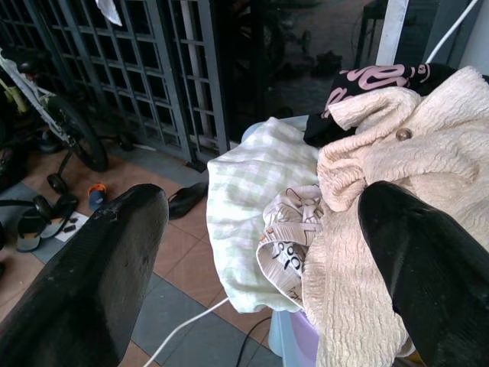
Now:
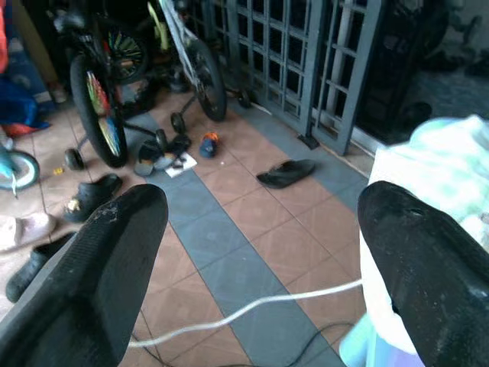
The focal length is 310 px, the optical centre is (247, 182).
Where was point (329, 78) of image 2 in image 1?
[196, 105]
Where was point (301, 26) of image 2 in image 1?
[155, 65]
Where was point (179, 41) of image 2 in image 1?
[35, 101]
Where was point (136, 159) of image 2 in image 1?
[16, 235]
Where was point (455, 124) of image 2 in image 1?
[261, 125]
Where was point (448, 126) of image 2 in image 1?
[257, 129]
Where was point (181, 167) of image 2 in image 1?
[73, 228]
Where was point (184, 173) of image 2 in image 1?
[78, 232]
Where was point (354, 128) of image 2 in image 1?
[231, 143]
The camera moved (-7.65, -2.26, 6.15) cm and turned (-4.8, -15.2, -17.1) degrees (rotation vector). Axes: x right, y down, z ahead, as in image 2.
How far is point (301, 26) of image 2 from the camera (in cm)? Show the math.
In image 1: (155, 65)
Lens distortion: small
Corrected for the turn = (155, 65) rotated by (4.8, 15.2, 17.1) degrees = (279, 28)
Shift in x = 279 - 301 = -22 px
Pixels from centre = 279 - 247 = 32 px
Depth = (focal length · move right - pixels from centre · move ahead) / shift = (310 · (-7.65) - 32 · 6.15) / (-22) = (-2371.5 - 196.8) / (-22) = -2568.3 / (-22) = 116.7 cm
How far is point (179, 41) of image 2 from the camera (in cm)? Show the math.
In image 1: (35, 101)
Lens distortion: small
Corrected for the turn = (35, 101) rotated by (4.8, 15.2, 17.1) degrees = (166, 42)
Shift in x = 166 - 179 = -13 px
Pixels from centre = 166 - 247 = -81 px
Depth = (focal length · move right - pixels from centre · move ahead) / shift = (310 · (-7.65) - (-81) · 6.15) / (-13) = (-2371.5 - (-498.15)) / (-13) = -1873.35 / (-13) = 144.1 cm
